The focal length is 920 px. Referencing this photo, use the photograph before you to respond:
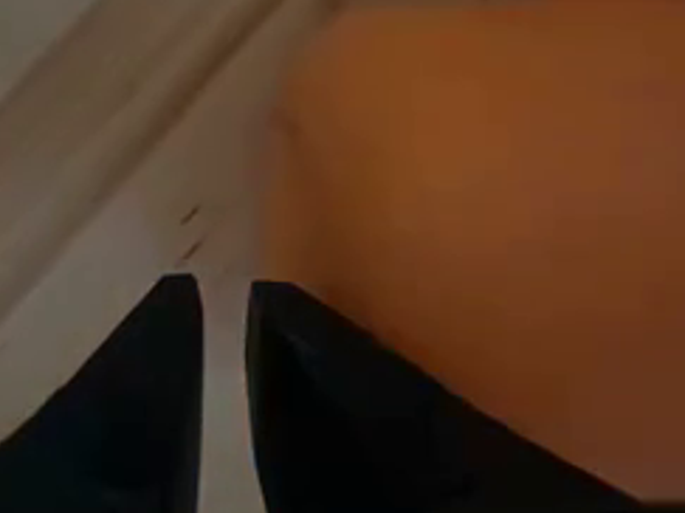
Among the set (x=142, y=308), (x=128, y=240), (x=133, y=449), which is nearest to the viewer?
(x=133, y=449)

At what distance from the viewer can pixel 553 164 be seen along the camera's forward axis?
9.8cm

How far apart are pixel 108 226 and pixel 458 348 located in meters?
0.08

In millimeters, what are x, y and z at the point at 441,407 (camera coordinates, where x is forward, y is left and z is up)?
(76, -7, -12)

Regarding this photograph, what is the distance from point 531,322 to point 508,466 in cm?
2.9

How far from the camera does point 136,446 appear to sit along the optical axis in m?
0.07

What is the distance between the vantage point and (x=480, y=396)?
94 mm

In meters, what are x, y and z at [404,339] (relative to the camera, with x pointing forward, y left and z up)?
(0.094, -0.005, -0.008)

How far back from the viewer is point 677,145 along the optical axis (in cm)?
10.2

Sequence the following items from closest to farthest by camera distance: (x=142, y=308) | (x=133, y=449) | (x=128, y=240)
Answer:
(x=133, y=449), (x=142, y=308), (x=128, y=240)

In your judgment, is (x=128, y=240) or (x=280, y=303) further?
(x=128, y=240)

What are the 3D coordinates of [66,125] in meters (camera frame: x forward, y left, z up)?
(0.145, 0.046, 0.021)

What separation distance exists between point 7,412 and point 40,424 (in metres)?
0.10

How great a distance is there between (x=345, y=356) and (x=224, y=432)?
0.10 metres

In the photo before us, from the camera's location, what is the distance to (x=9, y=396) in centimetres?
15.8

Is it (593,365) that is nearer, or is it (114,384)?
(114,384)

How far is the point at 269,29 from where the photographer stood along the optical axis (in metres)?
0.15

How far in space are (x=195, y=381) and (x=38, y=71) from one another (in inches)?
3.04

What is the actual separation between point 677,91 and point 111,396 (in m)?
0.07

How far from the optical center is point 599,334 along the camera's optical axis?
0.10 metres

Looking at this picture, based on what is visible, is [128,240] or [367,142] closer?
[367,142]

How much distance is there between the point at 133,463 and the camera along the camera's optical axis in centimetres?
6.3

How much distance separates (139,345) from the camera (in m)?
0.08
